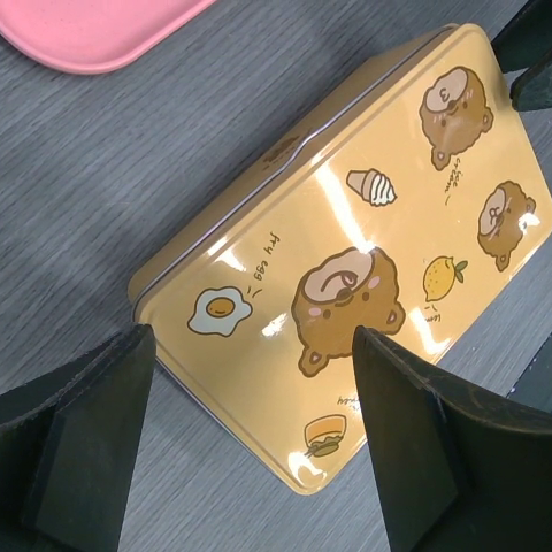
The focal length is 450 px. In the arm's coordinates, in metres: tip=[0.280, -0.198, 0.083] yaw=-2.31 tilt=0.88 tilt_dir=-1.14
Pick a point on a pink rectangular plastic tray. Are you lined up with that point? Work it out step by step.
Pink rectangular plastic tray: pixel (85, 37)
Spot straight below the gripper: (232, 324)
Offset right in the image ≈ -0.043 m
Offset up in the image ≈ 0.110 m
Image right, in the arm's axes = (cos(yaw), sin(yaw)) = (cos(-2.31), sin(-2.31)) = (-0.674, -0.739)
Image up, in the arm's axes = (-sin(yaw), cos(yaw)) = (0.739, -0.674)
Move = offset right × image right + offset up × image up = -0.043 × (-0.674, -0.739) + 0.110 × (0.739, -0.674) = (0.110, -0.042) m
Goal = tip + move = (0.280, -0.198) + (0.110, -0.042) = (0.390, -0.240) m
Distance to move = √(0.110² + (-0.042)²) = 0.118 m
Lined up (within 0.02 m)? 0.118 ≥ 0.02, so no
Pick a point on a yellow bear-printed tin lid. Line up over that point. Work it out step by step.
Yellow bear-printed tin lid: pixel (400, 213)
Spot straight below the gripper: (232, 324)
Offset right in the image ≈ 0.073 m
Offset up in the image ≈ 0.042 m
Image right, in the arm's axes = (cos(yaw), sin(yaw)) = (cos(-2.31), sin(-2.31)) = (-0.674, -0.739)
Image up, in the arm's axes = (-sin(yaw), cos(yaw)) = (0.739, -0.674)
Move = offset right × image right + offset up × image up = 0.073 × (-0.674, -0.739) + 0.042 × (0.739, -0.674) = (-0.018, -0.082) m
Goal = tip + move = (0.280, -0.198) + (-0.018, -0.082) = (0.262, -0.280) m
Distance to move = √((-0.018)² + (-0.082)²) = 0.084 m
Lined up before moving (within 0.02 m)? 0.084 ≥ 0.02, so no
